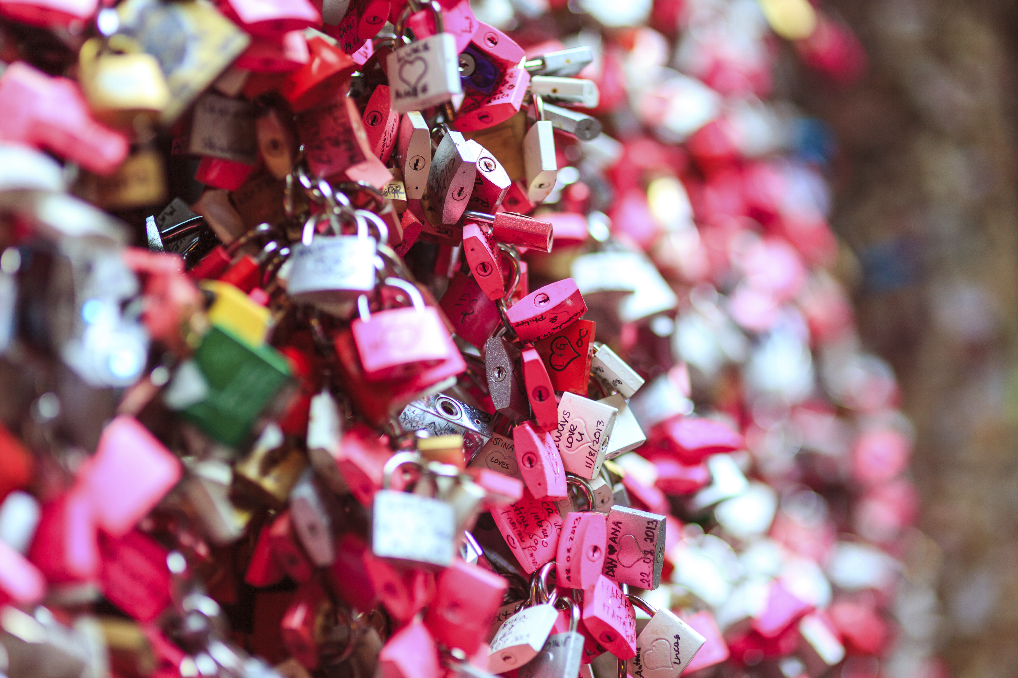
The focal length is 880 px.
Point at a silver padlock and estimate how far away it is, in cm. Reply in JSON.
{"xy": [411, 522], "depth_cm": 36.9}
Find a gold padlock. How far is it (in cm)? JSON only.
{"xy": [121, 80], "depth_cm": 34.6}
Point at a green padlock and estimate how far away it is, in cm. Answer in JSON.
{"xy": [235, 384], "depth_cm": 34.8}
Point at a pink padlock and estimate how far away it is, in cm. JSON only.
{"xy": [127, 475], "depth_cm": 33.5}
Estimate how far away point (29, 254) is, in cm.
34.0
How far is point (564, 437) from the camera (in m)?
0.47
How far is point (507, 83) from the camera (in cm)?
47.9
